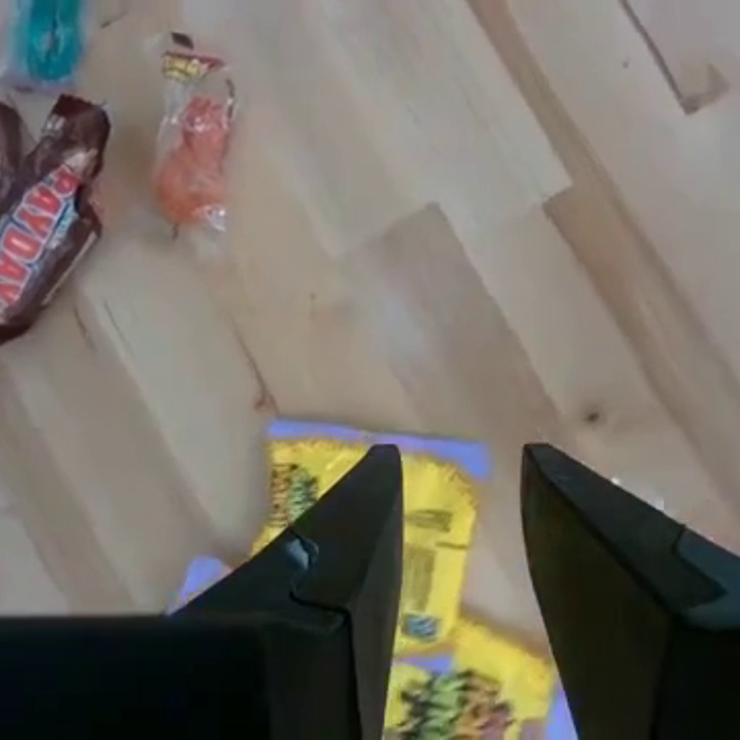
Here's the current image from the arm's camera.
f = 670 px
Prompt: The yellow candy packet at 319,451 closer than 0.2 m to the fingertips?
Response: yes

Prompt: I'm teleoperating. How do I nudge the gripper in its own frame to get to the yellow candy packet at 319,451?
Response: left: 0.044 m, then down: 0.055 m, then forward: 0.114 m

